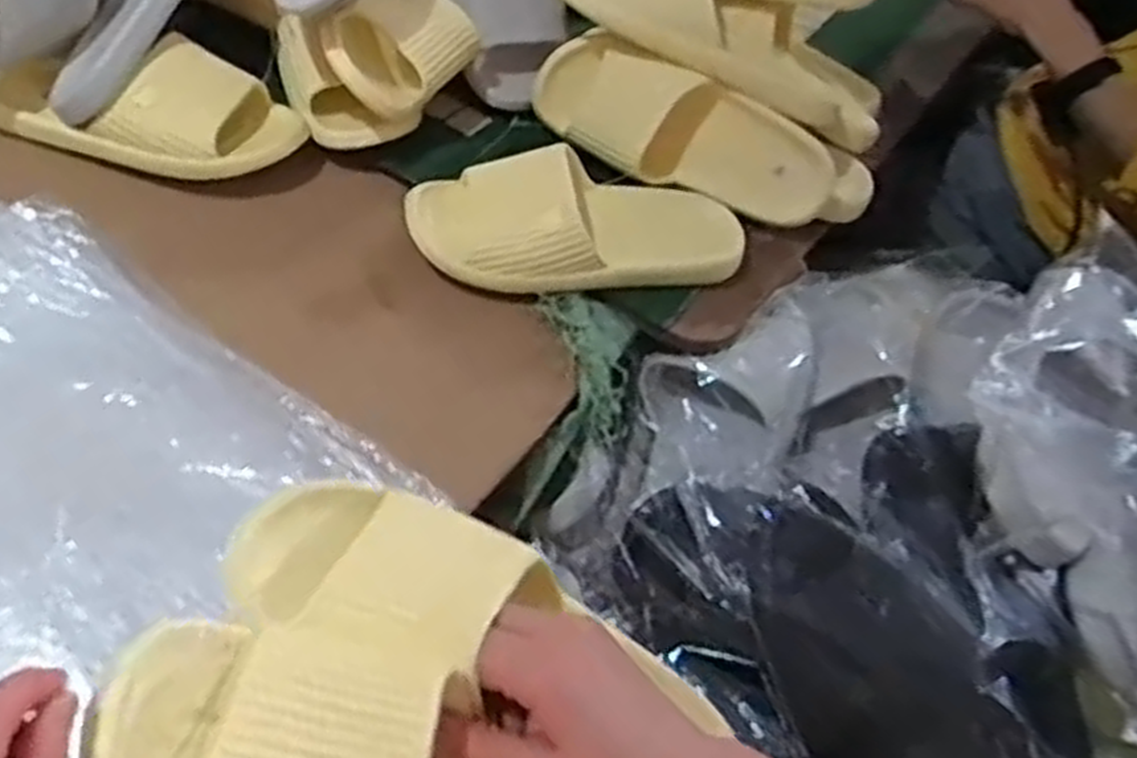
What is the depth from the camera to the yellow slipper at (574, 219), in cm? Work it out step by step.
Edge pixels: (407, 229), (733, 212)
True span across the view ≈ 24.8 cm
Span in the image = √((733 − 407)² + (229 − 212)²) = 326 px
Focal length ≈ 980 px
Depth = focal length × true span ÷ span in the image = 980 × 24.8 ÷ 326 = 74.6 cm
